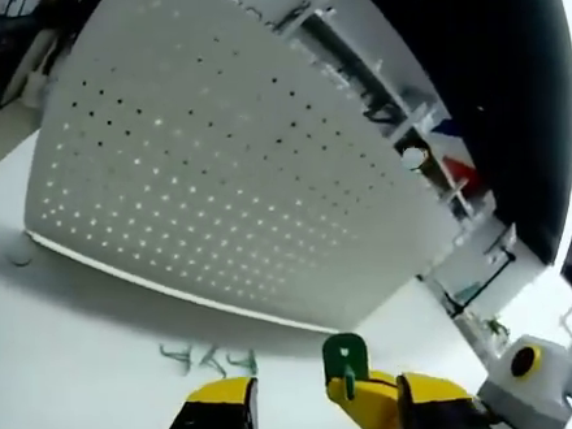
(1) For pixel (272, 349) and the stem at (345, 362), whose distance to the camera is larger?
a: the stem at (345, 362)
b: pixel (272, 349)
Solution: b
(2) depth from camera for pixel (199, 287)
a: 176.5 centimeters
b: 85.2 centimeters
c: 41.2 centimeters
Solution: c
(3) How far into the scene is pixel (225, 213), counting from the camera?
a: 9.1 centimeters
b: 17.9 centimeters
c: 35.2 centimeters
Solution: c
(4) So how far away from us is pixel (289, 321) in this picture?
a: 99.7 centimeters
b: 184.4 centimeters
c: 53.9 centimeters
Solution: c
